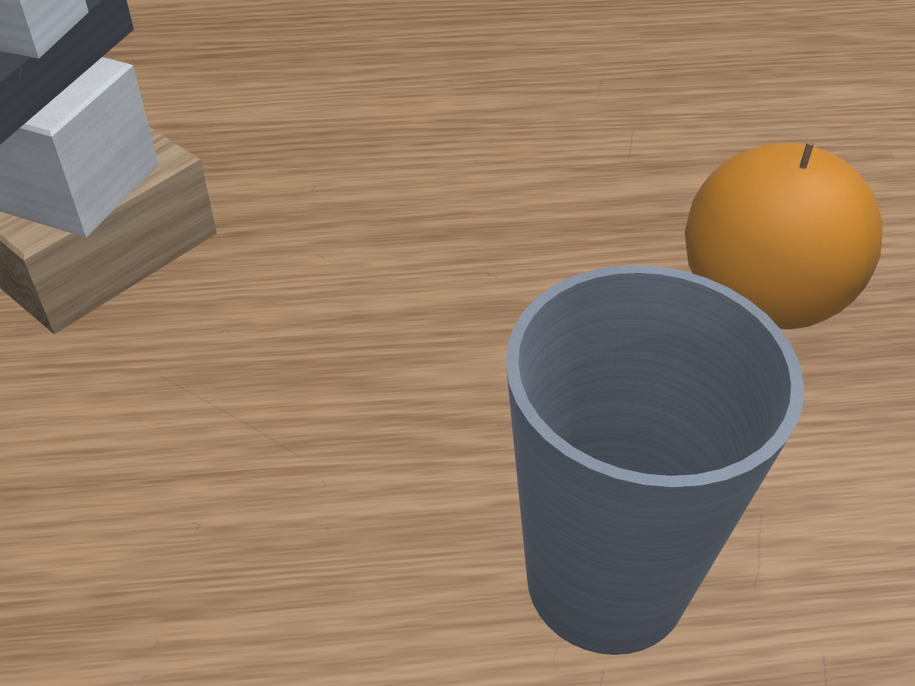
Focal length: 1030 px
Of the block at column 79, row 152 and the cup at column 646, row 411, the camera is closer to the cup.
Point column 589, row 391 sits 29.6 centimetres from the camera.
Point column 600, row 326 is at a depth of 28.0 centimetres.
distance from the block at column 79, row 152 to the cup at column 646, row 411 is roughly 20.8 centimetres
